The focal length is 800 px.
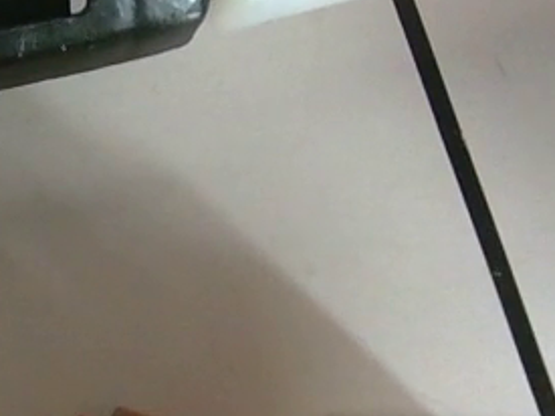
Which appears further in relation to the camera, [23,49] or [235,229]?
[235,229]

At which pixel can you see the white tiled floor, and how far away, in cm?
(152, 239), 11.7 cm

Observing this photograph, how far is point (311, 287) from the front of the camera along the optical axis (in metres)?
0.12

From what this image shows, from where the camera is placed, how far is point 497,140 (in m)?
0.14

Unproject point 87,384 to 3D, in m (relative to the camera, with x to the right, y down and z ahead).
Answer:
(-0.027, 0.025, 0.109)

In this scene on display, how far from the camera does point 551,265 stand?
140 millimetres

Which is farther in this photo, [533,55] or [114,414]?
[533,55]

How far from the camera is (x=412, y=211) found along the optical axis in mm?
133

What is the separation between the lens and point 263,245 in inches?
4.83

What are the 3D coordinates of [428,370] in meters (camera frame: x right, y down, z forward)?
(0.023, 0.025, 0.129)

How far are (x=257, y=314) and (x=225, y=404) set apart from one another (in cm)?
1.4

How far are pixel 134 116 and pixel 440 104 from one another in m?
0.05

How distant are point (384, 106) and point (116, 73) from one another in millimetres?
44

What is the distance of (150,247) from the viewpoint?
0.381 ft

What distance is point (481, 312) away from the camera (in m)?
0.13

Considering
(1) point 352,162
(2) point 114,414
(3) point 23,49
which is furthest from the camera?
(1) point 352,162

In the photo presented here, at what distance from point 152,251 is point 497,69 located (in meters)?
0.07

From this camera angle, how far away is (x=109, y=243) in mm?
114
